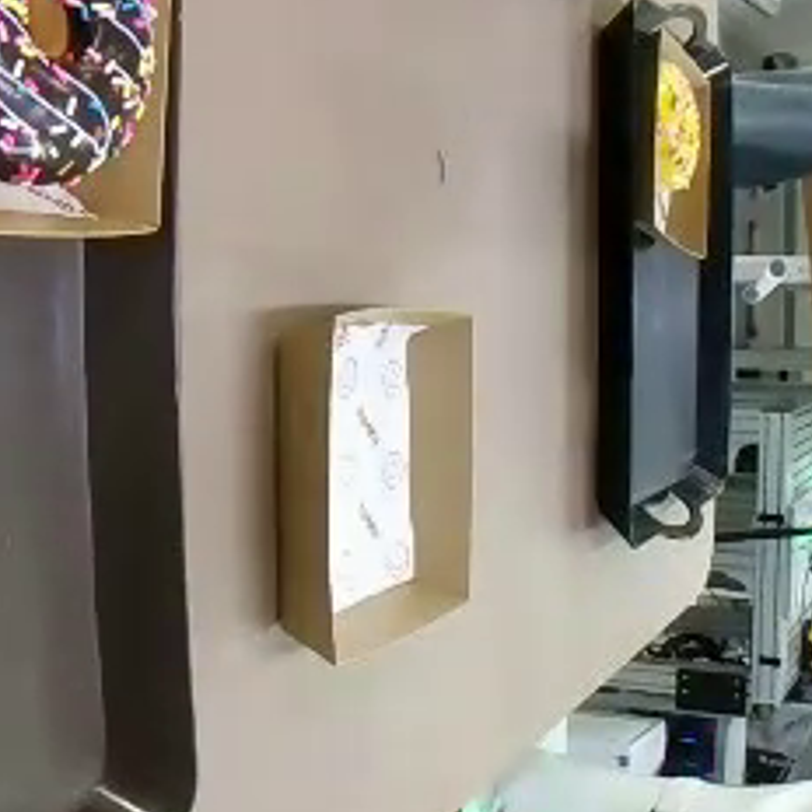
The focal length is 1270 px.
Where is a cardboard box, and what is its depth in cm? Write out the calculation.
Location: (334, 628)
Edges: (374, 309), (374, 649)
Size in the image = 649 - 309 = 340 px
True size: about 15.2 cm
Depth = focal length * true size / size in the image = 1270 * 15.2 / 340 = 56.8 cm
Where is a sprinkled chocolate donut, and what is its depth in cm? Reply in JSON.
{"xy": [33, 113], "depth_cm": 31.0}
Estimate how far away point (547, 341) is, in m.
0.774
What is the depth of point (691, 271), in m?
1.049
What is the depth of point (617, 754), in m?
2.478
